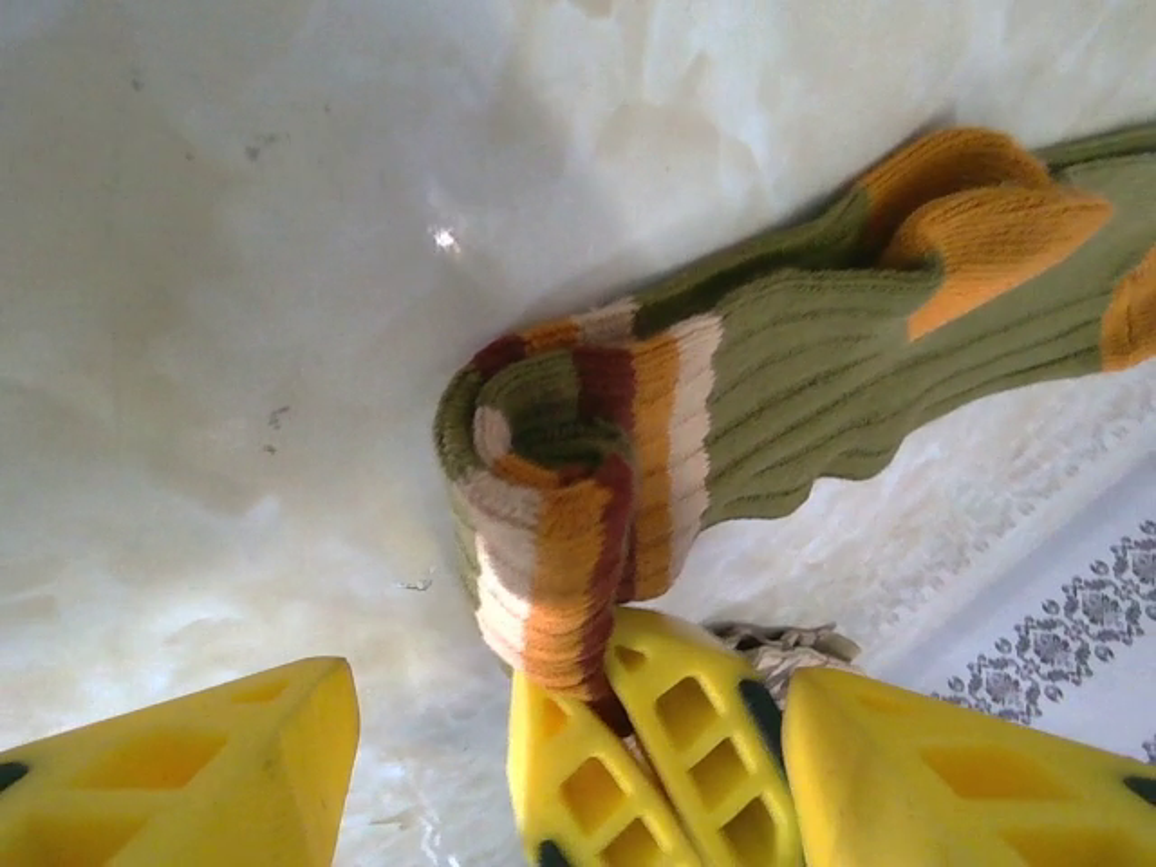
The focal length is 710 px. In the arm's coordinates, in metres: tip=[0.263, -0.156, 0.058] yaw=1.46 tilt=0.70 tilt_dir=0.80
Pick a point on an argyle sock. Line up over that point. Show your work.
Argyle sock: at (981, 266)
Going straight down, the gripper lands at: (489, 574)
Gap right in the image ≈ 0.108 m
Gap up in the image ≈ 0.013 m
Image right, in the arm's axes = (cos(yaw), sin(yaw)) = (cos(1.46), sin(1.46)) = (0.111, 0.994)
Image up, in the arm's axes = (-sin(yaw), cos(yaw)) = (-0.994, 0.111)
Move = gap right × image right + gap up × image up = 0.108 × (0.111, 0.994) + 0.013 × (-0.994, 0.111) = (-0.001, 0.109) m
New position = tip + move = (0.263, -0.156) + (-0.001, 0.109) = (0.262, -0.047) m
Length of the move = √((-0.001)² + 0.109²) = 0.109 m
Lined up to begin with (within 0.02 m)? 0.109 ≥ 0.02, so no
